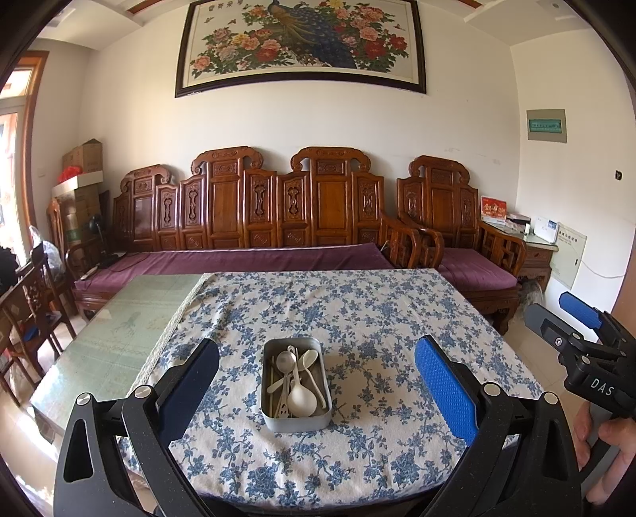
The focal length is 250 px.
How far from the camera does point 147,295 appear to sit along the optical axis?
764mm

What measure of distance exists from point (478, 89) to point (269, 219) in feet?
6.62

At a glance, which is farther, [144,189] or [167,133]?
[144,189]

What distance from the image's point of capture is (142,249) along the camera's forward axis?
152.6 cm

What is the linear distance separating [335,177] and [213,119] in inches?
37.89

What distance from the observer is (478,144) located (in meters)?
1.44

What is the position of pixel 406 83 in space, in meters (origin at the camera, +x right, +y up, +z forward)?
(0.625, 1.319, 1.262)

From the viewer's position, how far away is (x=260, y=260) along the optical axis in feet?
4.43

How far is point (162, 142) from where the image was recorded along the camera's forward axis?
1.36 meters

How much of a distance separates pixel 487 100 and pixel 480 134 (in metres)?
0.37

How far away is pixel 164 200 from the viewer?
1476 mm

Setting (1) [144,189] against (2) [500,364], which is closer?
(2) [500,364]

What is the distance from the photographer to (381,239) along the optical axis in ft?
5.09

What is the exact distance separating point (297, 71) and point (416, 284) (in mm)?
1513

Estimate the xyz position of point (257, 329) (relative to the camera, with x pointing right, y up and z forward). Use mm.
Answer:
(-163, -158, 637)

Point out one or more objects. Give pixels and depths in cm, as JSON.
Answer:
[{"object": "white soup spoon", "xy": [301, 400], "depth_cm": 40.0}, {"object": "tabletop", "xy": [398, 318], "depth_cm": 68.4}, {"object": "blue floral tablecloth", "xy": [358, 457], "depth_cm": 31.6}, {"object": "metal spoon", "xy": [286, 360], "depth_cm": 49.5}, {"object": "smaller white spoon", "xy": [309, 358], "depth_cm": 51.7}]

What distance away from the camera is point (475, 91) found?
1.26m

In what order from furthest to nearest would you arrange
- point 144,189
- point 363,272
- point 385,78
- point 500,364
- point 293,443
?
point 144,189, point 385,78, point 363,272, point 500,364, point 293,443
